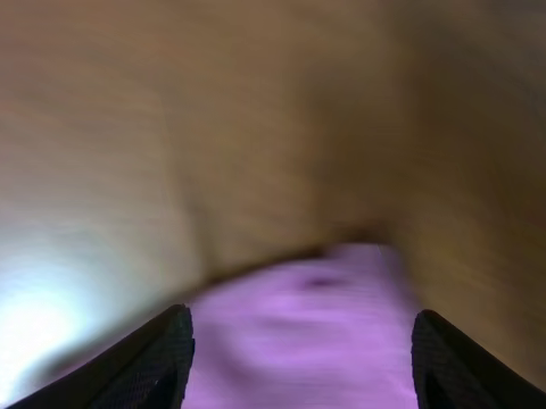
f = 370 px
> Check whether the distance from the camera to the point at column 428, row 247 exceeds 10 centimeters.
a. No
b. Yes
b. Yes
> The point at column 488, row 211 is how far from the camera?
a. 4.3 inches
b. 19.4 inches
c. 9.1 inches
c. 9.1 inches
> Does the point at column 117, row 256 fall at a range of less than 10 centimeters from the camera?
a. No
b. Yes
a. No
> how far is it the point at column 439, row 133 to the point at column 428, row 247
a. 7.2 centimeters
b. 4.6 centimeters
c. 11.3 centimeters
a. 7.2 centimeters
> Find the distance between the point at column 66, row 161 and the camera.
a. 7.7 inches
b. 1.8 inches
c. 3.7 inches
a. 7.7 inches
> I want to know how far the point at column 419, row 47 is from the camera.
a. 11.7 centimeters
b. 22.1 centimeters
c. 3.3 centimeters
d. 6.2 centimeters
b. 22.1 centimeters
